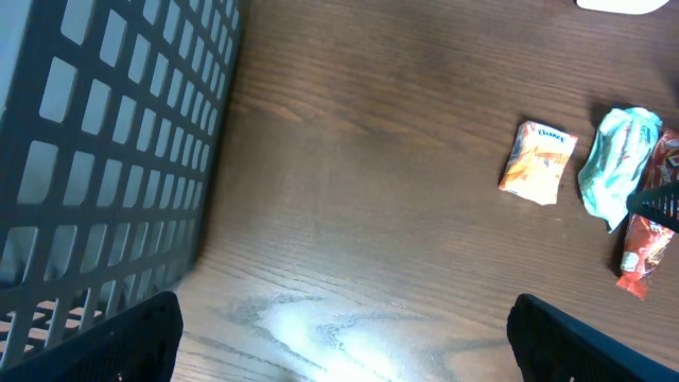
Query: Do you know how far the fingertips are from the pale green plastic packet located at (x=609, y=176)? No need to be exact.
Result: It's 36 centimetres.
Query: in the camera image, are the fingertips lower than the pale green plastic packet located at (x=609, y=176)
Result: Yes.
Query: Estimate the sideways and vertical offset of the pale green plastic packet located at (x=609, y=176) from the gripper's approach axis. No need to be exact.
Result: The gripper should go 27 centimetres right and 6 centimetres down.
